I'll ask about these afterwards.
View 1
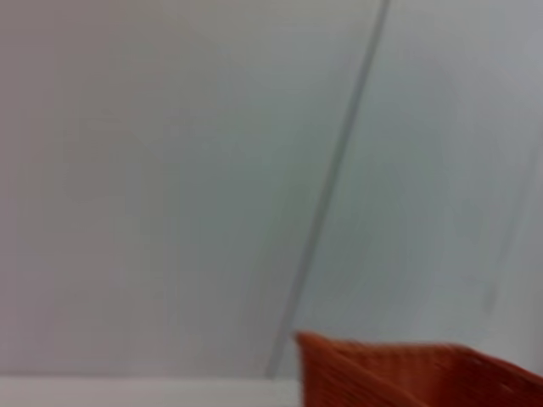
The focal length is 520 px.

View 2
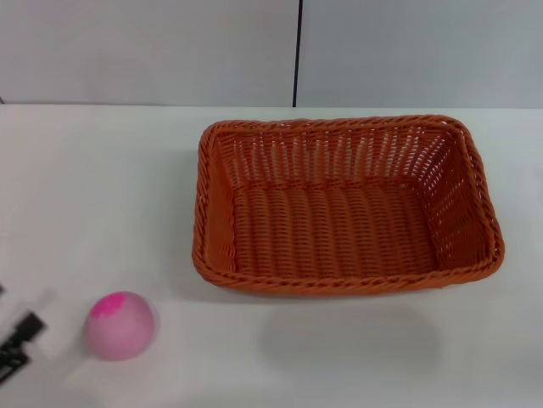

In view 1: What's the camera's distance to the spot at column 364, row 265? ~655 millimeters
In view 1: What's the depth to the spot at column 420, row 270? ~714 millimeters
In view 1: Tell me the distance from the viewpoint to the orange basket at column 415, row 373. ~539 millimeters
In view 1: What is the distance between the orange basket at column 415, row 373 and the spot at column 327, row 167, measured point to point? ~236 millimeters
